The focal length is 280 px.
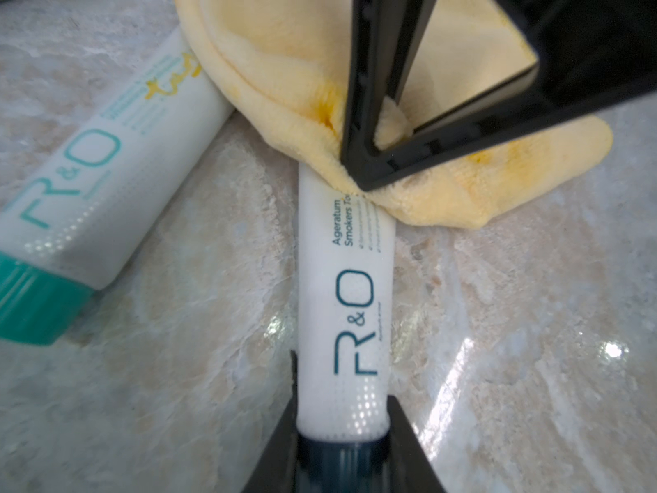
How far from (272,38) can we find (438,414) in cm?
15.1

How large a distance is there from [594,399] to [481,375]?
0.160ft

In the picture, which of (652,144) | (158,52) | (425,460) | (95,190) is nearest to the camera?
(425,460)

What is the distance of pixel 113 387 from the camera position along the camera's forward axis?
3.92 inches

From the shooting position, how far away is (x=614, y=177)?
134mm

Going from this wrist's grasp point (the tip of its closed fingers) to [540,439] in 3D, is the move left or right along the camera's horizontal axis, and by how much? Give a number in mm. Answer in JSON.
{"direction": "right", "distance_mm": 75}

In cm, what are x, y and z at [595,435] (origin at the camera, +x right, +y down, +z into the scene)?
(10.5, 7.0, 10.2)

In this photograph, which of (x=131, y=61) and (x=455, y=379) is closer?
(x=455, y=379)

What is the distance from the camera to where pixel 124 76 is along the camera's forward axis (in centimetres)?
13.4

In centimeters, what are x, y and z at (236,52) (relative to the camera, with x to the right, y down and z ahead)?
(-3.4, -6.8, 10.6)

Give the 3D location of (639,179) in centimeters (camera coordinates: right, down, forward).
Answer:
(16.4, -3.3, 13.5)

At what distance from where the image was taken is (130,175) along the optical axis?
0.305ft

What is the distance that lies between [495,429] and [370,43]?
0.13 meters

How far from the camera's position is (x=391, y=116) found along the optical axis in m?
0.09

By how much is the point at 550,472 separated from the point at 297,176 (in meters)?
0.15

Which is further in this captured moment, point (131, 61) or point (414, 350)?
point (131, 61)

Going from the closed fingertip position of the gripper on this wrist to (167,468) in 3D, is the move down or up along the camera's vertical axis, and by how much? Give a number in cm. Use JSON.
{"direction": "down", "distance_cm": 1.8}

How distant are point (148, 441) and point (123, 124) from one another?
10.1 cm

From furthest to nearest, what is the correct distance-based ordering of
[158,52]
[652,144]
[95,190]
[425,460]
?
1. [652,144]
2. [158,52]
3. [95,190]
4. [425,460]

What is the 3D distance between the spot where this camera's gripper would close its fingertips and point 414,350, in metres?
0.03

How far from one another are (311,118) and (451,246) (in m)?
0.08

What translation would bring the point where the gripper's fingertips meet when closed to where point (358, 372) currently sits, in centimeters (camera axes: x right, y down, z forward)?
(0.2, -1.8, -2.0)

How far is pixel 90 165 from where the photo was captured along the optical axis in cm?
9.2

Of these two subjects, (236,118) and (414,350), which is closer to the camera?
(414,350)

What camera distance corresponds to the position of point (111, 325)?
0.10 metres

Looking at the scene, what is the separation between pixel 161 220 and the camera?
0.12 metres

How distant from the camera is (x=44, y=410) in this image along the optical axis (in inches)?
3.82
